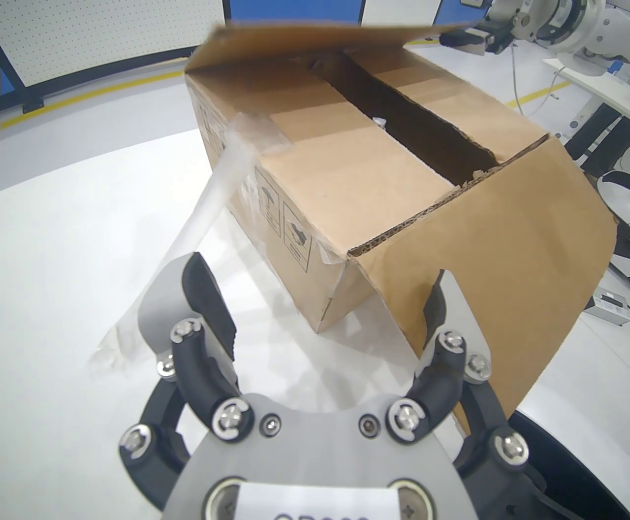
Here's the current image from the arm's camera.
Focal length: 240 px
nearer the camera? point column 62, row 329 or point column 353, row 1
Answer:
Point column 62, row 329
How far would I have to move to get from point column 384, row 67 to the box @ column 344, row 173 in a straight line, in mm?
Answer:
212 mm
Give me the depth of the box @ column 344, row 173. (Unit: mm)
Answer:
146 mm
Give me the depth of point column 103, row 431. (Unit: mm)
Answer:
193 mm
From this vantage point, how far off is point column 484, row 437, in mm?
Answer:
64 mm
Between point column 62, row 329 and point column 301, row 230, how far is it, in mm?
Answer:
287 mm
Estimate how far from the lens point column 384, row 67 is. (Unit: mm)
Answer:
262 mm
